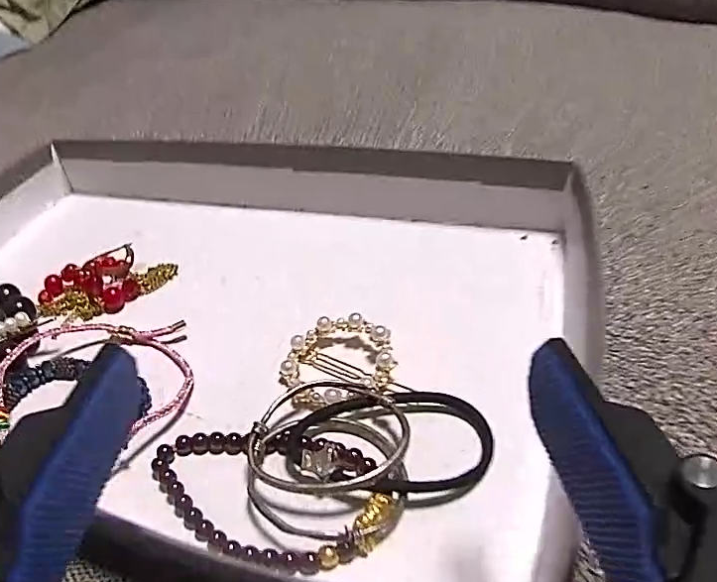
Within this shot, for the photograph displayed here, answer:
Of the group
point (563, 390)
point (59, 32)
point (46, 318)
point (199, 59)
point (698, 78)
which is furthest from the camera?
point (59, 32)

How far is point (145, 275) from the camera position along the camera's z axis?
267 millimetres

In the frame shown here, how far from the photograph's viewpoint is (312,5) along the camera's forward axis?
715mm

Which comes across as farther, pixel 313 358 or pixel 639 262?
pixel 639 262

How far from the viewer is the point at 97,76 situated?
55.4cm

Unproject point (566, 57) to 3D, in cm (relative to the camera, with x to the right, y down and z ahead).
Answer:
(19.4, -20.8, 50.7)

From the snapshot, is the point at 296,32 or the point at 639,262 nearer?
the point at 639,262

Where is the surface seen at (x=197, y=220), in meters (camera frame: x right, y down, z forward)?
(-0.082, -0.035, 0.304)

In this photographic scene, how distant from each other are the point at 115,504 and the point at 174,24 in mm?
684

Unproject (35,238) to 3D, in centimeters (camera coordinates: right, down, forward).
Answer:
(-17.8, -2.4, 30.4)

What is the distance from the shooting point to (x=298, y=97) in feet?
1.510

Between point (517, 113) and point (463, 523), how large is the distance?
0.323m

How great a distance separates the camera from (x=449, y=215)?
0.276 metres

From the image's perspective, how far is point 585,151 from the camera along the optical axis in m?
0.353

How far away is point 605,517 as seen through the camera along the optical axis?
8.1 centimetres

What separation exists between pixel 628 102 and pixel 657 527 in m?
0.416

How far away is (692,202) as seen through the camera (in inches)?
11.46

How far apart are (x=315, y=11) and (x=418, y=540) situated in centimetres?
67.7

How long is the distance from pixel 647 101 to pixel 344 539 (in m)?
0.395

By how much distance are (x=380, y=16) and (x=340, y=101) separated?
274mm

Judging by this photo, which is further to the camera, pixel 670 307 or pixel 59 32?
pixel 59 32

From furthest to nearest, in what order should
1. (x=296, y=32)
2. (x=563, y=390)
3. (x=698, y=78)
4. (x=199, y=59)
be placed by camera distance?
(x=296, y=32) → (x=199, y=59) → (x=698, y=78) → (x=563, y=390)

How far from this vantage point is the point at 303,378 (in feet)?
0.707
